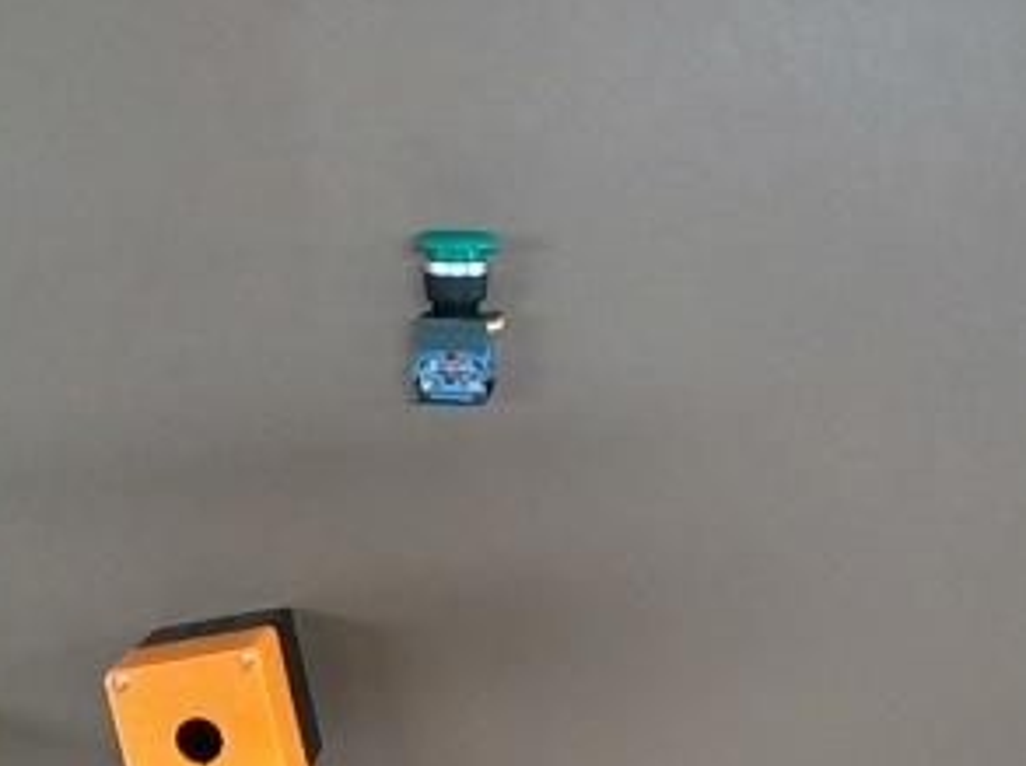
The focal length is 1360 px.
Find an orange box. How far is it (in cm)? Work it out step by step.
Location: (211, 701)
Endpoints: (121, 741), (309, 701)
Apparent span = sqrt((309 - 121)^2 + (741 - 701)^2) = 192 px
Physical span ≈ 8.5 cm
Distance from the camera = focal length * physical span / apparent span = 1360 * 8.5 / 192 = 60.2 cm
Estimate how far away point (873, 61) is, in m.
0.629
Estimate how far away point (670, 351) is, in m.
0.649
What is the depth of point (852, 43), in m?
0.628
